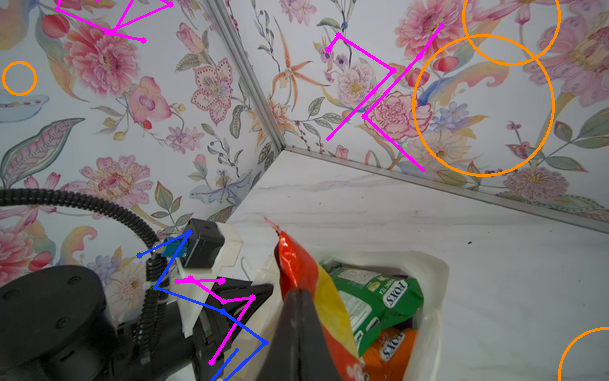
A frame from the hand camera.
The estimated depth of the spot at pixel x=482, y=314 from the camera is 38 centimeters.
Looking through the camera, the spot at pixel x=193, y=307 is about 19 centimeters away.
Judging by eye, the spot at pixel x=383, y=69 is 47 centimeters from the camera.
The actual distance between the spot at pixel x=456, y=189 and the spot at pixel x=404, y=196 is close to 13 centimeters.
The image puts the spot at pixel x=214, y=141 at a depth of 68 centimeters.
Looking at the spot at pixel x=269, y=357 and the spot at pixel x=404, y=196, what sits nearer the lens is the spot at pixel x=269, y=357.
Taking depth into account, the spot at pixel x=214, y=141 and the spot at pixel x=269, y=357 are 69 centimeters apart.
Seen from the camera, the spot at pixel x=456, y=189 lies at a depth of 54 centimeters.
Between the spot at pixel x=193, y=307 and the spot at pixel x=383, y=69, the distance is 52 centimeters.
